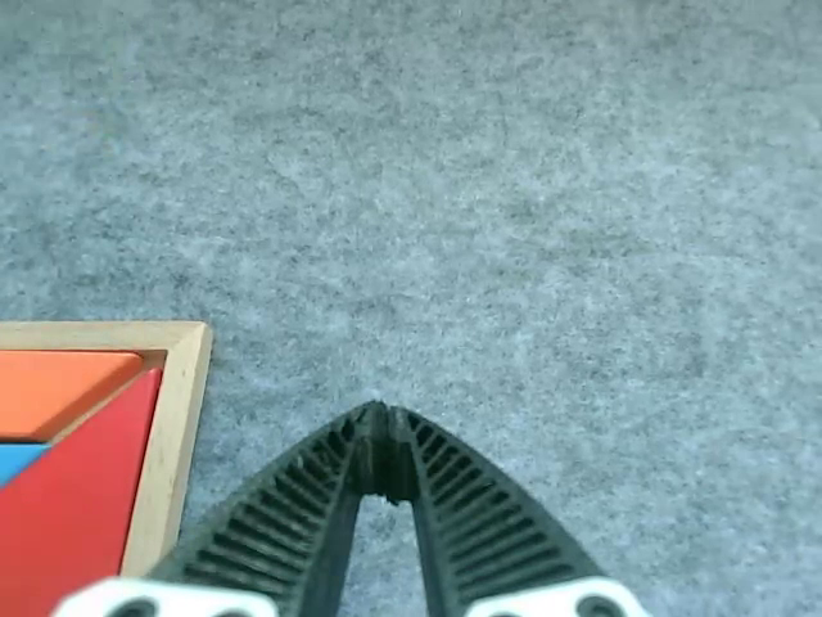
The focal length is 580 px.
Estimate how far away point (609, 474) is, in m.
0.162
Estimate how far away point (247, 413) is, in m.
0.171
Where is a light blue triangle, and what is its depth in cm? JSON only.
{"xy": [16, 455], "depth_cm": 15.7}
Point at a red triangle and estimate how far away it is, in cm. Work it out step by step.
Pixel: (67, 508)
Opposite edges: (14, 478), (133, 503)
Apparent span = √((133 - 14)² + (503 - 478)²) = 122 px
True span ≈ 3.4 cm
Depth = focal length · true span / apparent span = 580 · 3.4 / 122 = 16.2 cm
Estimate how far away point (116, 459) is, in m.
0.157
